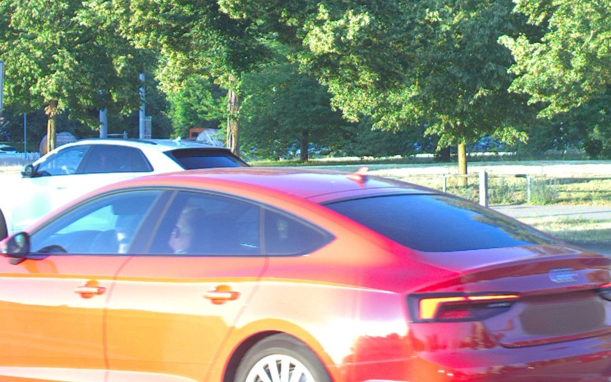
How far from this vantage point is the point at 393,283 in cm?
715

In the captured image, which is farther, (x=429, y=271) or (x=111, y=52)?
(x=111, y=52)

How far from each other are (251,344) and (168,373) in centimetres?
59

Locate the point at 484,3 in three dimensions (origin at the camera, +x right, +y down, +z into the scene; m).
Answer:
(4.15, -4.33, 38.24)

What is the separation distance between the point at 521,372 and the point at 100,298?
2464mm

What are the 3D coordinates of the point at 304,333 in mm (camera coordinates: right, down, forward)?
(-2, 625, 7359)

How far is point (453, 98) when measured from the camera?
38312 millimetres

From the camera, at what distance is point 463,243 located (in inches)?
283

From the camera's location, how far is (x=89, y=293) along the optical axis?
8.36m

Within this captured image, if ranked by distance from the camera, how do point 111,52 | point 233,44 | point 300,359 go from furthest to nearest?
1. point 111,52
2. point 233,44
3. point 300,359

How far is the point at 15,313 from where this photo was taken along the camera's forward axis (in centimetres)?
875

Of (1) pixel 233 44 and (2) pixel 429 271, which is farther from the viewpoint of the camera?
(1) pixel 233 44

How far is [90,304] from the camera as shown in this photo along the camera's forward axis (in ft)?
27.3

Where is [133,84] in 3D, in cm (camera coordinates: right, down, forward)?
(-479, -293, 4601)

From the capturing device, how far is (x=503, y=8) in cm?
3914

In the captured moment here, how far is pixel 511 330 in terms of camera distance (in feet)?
22.2

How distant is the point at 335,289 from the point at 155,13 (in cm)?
2661

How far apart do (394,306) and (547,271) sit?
2.18 ft

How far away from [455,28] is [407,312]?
1035 inches

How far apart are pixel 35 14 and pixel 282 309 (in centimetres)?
3716

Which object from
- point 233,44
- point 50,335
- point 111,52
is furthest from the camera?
point 111,52

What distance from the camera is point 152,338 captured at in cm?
794

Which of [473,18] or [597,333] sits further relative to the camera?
[473,18]
